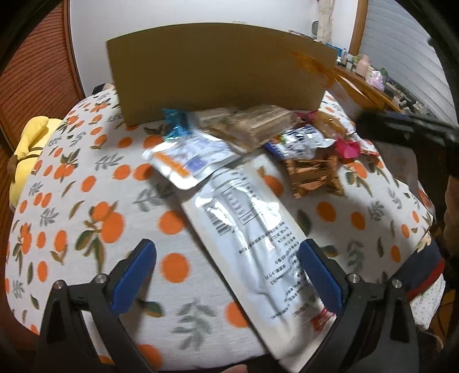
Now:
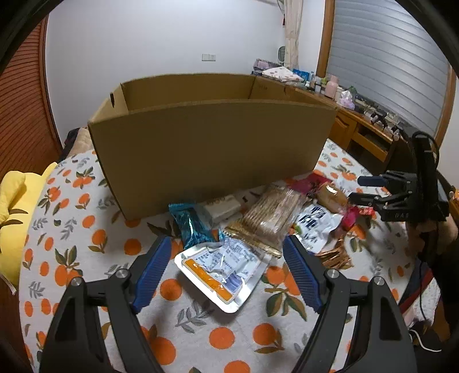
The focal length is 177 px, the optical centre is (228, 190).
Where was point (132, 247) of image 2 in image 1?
[124, 142]
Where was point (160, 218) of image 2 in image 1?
[155, 123]
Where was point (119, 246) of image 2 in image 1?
[114, 144]
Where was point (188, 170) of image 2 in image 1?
[182, 78]
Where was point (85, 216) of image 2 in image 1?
[94, 128]
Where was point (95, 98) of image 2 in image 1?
hidden
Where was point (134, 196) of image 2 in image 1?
[135, 100]
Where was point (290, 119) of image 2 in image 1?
[280, 45]
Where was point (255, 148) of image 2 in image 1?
[245, 66]
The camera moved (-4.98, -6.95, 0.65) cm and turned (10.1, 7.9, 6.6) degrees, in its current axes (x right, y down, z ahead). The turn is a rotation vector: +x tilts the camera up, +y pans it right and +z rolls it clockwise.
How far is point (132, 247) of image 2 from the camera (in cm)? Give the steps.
Same point in image 1: (124, 142)
Lens distortion: too large to triangulate
Estimated depth ≈ 15.8 cm
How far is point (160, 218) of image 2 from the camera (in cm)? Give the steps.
Same point in image 1: (155, 123)
Lens distortion: too large to triangulate
Estimated depth ≈ 18.9 cm
